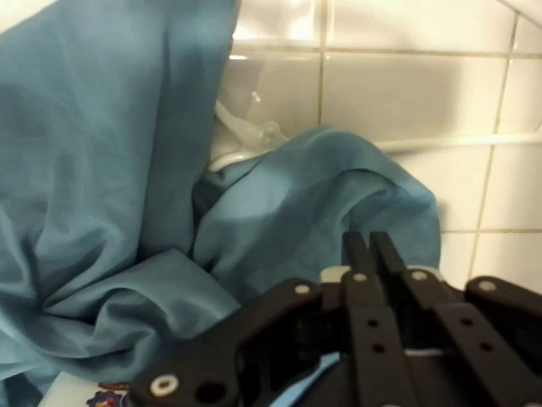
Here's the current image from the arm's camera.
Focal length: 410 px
The estimated depth of point <106, 299> from the camera is 22.0 cm.
The estimated depth of point <342, 215> from the camera is 23.3 cm.
The estimated depth of point <248, 295> from the camera is 25.2 cm.
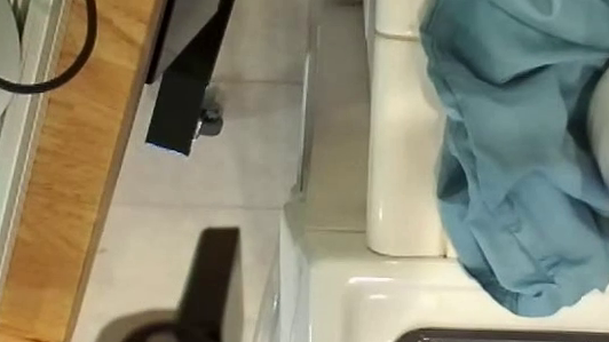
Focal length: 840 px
The estimated depth of point <396, 92> from the camera is 42.9 cm.
The estimated depth of point <499, 317> from the camera is 47.9 cm.
The estimated depth of point <142, 34> from the camera is 53.3 cm.
